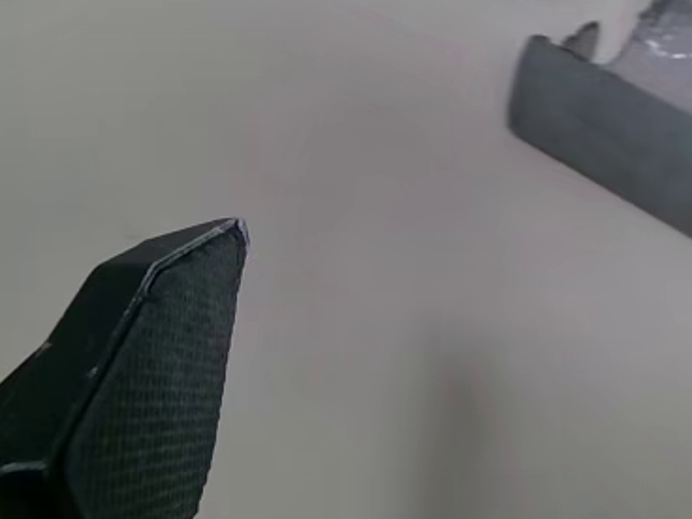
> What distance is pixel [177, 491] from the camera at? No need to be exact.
approximately 3 in
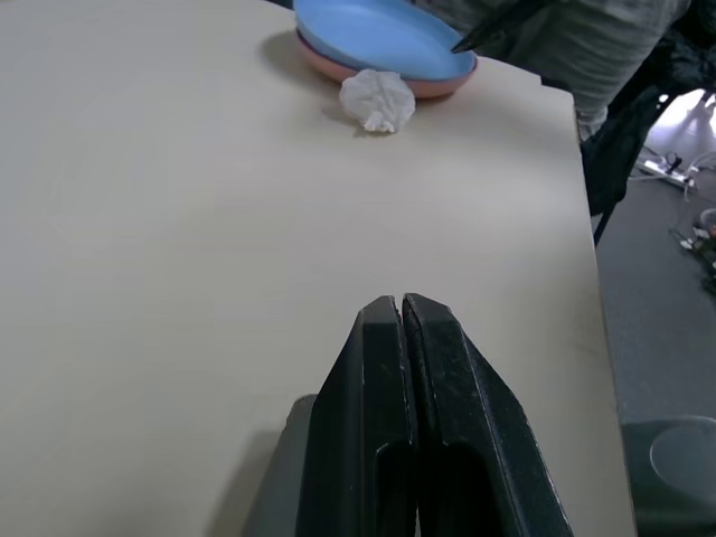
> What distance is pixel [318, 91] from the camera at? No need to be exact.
approximately 16 in
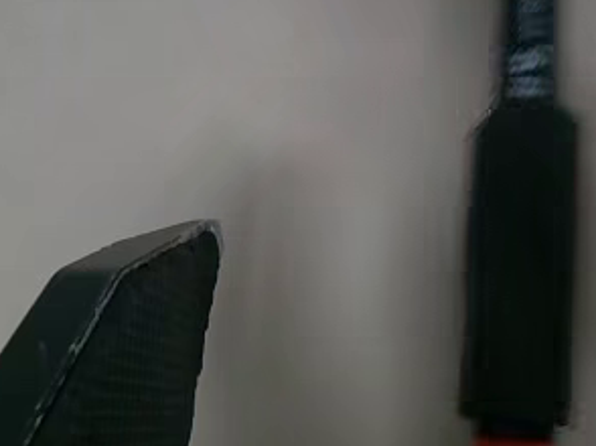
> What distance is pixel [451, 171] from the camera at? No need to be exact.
approximately 5 in
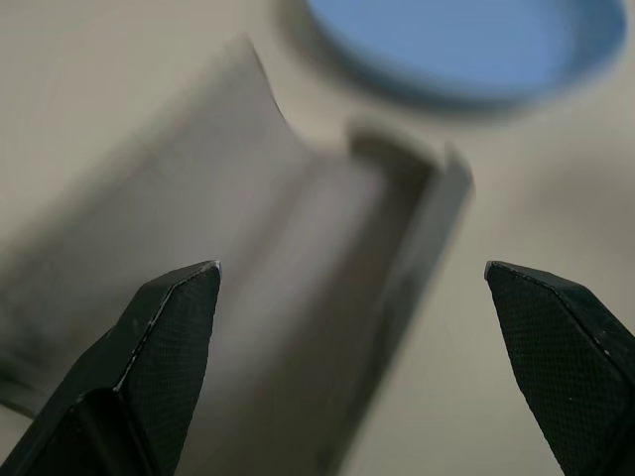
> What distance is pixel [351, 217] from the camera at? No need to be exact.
approximately 6 in
